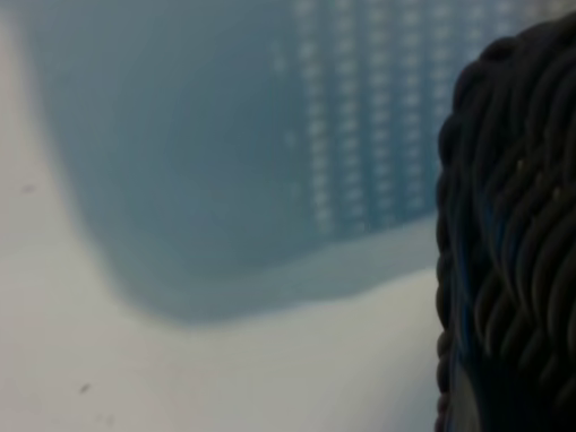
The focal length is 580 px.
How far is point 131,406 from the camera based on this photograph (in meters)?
0.213

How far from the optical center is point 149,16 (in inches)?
5.64

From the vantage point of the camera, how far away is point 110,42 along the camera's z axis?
0.143 meters

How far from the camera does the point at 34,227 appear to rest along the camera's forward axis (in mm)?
163

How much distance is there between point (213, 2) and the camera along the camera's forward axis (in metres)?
0.148

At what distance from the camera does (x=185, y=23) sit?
148 mm

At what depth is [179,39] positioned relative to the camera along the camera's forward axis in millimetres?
149

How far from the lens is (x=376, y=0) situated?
0.166m
